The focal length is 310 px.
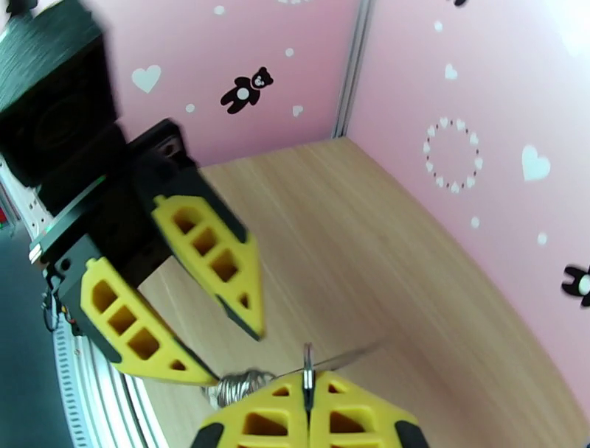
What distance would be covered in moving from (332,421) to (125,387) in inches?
17.60

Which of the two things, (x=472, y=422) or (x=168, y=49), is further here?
(x=168, y=49)

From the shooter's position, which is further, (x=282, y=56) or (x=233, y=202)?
(x=282, y=56)

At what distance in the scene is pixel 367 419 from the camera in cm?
6.7

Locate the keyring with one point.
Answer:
(309, 359)

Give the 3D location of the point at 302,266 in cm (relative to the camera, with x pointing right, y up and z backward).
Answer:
(-0.5, -6.3, -56.9)

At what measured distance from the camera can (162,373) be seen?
0.088m

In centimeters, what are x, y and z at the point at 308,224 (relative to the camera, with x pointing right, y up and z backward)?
(0.8, 1.5, -64.6)

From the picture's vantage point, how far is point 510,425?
0.365m

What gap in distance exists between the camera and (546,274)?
473 mm

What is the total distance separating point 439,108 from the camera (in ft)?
2.030

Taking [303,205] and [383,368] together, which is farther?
[303,205]

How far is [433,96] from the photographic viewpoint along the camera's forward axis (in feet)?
2.045

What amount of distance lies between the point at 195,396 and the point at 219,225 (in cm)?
37.2

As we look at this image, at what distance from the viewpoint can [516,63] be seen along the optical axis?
1.325ft

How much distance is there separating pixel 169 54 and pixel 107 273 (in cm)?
66.8

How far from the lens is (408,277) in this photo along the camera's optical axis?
0.579 m

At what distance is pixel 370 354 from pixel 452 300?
217 mm
